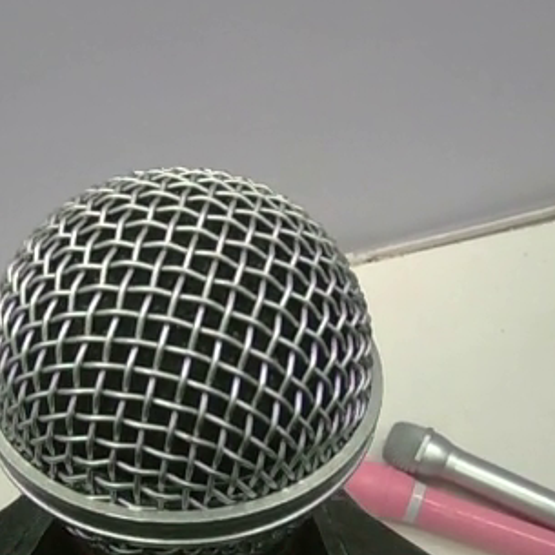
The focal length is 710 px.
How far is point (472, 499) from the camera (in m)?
0.63
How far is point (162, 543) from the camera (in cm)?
8.7
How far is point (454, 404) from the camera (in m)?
0.70
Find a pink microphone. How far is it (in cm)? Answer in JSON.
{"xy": [390, 494], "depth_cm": 61.1}
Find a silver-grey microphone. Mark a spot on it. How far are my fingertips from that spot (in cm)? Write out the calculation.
Where the fingertips would meet: at (196, 470), depth ≈ 14.9 cm
Silver-grey microphone: at (179, 388), depth ≈ 8.3 cm
Ahead = object depth − fingertip depth = 8.3 − 14.9 = -6.6 cm
Right of the fingertips ≈ 0.1 cm
Down from the fingertips ≈ -1.8 cm
Straight-line distance = √(ahead² + right² + down²) = √((-6.6)² + 0.1² + (-1.8)²) = 6.8 cm
